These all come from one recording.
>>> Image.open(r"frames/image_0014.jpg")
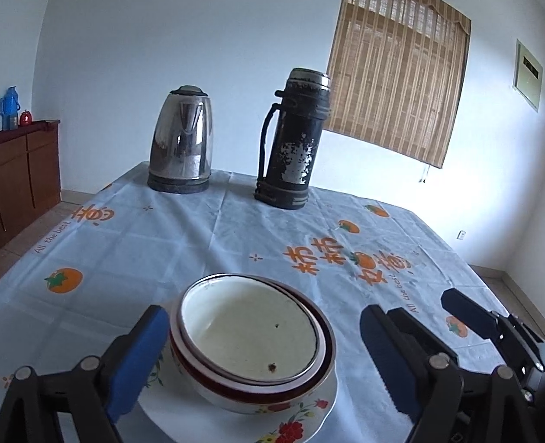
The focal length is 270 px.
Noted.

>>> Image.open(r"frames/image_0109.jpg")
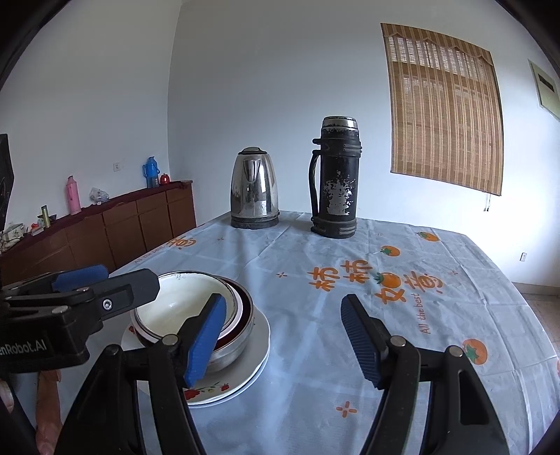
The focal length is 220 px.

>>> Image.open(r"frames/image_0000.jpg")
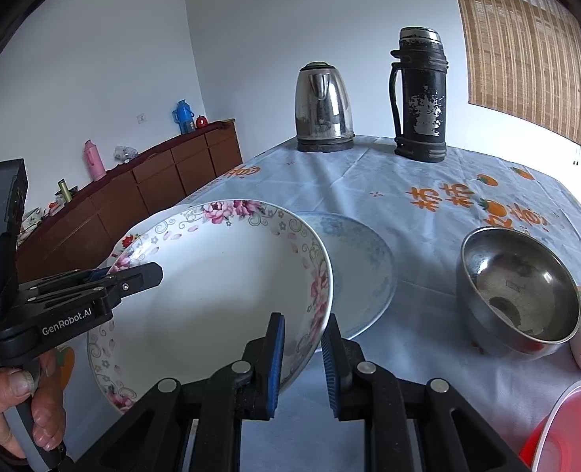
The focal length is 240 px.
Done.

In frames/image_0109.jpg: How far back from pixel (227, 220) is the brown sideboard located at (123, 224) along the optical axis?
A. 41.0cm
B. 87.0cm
B
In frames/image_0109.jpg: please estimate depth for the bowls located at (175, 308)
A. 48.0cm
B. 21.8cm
B
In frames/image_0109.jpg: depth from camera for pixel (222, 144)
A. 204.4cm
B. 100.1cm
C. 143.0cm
A
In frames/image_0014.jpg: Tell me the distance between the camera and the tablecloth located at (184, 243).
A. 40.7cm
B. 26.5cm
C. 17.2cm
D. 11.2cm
A
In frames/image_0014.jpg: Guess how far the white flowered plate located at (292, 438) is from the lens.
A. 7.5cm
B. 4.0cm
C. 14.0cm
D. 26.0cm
C
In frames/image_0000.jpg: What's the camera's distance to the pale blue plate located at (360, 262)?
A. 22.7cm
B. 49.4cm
A
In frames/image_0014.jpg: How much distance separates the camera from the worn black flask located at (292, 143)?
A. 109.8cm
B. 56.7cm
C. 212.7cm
B
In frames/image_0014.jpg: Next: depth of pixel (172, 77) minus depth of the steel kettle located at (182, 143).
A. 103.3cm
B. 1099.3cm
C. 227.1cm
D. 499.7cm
A
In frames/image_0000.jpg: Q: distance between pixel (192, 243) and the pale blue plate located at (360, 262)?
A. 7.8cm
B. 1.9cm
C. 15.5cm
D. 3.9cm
C
